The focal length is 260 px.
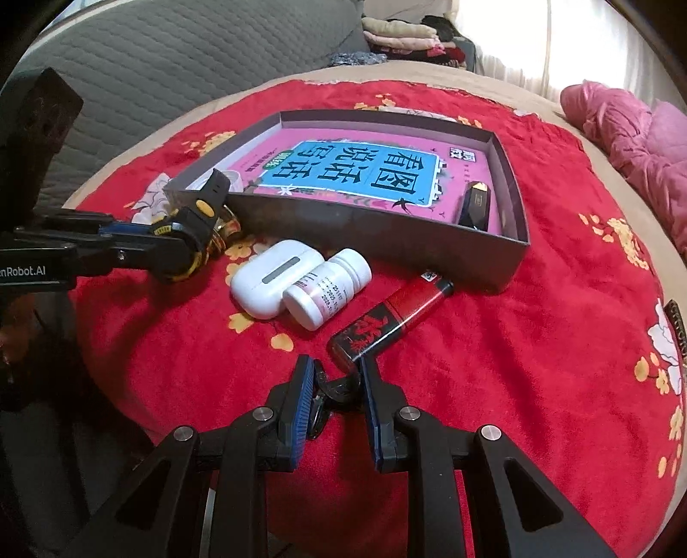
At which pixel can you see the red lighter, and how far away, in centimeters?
(387, 318), 13.9 centimeters

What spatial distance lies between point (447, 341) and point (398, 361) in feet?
0.097

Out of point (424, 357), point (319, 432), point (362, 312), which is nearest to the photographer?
point (319, 432)

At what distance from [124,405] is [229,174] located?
219 mm

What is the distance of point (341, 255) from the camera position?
0.151 m

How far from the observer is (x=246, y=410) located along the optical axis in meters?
0.115

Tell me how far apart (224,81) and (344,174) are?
873 millimetres

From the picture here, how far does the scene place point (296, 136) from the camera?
1.014 feet

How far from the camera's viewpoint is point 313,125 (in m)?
0.321

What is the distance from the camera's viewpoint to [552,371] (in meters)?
0.106

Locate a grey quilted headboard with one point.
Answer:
(180, 56)

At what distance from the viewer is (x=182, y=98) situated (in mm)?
557

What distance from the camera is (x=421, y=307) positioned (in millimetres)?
142

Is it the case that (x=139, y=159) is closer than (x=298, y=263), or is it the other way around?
(x=298, y=263)

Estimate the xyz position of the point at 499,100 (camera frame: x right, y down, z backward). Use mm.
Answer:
(506, -610, -548)

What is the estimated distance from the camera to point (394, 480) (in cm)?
9.0

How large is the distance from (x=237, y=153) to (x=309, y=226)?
0.655ft

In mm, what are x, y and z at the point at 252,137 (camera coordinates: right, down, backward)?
(-114, -207, -294)

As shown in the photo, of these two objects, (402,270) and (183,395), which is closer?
(183,395)
